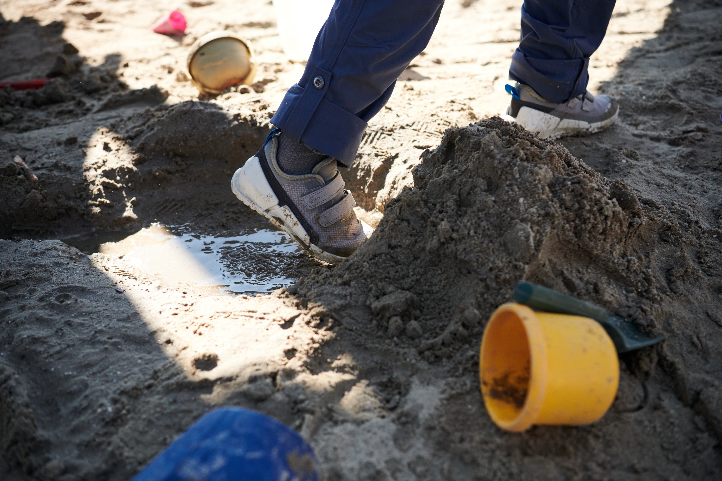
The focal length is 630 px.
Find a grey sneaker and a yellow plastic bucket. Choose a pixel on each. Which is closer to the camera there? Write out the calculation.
Grey sneaker: pixel (302, 203), depth ≈ 90.5 cm
Yellow plastic bucket: pixel (545, 369), depth ≈ 55.7 cm
Depths: 55.7 < 90.5
Closer: yellow plastic bucket
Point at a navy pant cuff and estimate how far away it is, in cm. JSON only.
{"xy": [323, 127], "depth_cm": 82.1}
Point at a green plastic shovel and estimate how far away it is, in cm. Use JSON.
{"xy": [585, 309], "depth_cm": 61.9}
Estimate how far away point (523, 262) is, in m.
0.702
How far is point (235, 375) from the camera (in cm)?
66.1
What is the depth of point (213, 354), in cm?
68.5
